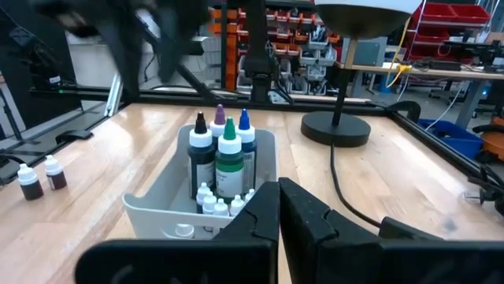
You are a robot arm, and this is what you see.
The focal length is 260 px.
> Would a robot that believes the white cap seen at column 184, row 229 is further left than the small bottle seen at column 27, row 176 in this view be mistaken? Format: JSON
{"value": "yes"}
> If the image were cropped to keep only x < width / 2, would the small bottle seen at column 27, row 176 be cut out? Format: JSON
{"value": "no"}
> From the point of view of a person staring straight into this camera, is the tray seen at column 158, row 219 toward their right or left? Format: JSON
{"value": "right"}
> The tray seen at column 158, row 219 would end up on which side, left or right, if the picture were turned through 180°? Format: JSON
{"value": "right"}
